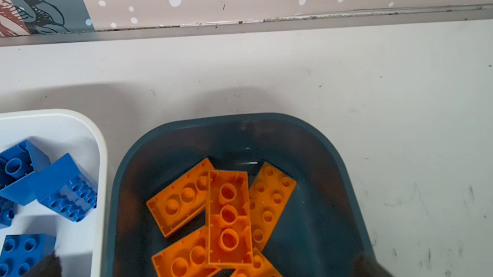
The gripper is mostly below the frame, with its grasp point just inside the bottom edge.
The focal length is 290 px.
<question>Tell me if the tool tip is pointed at the teal tub at column 242, row 119 with no more than 0.81 inches of miss.</question>
<answer>nope</answer>
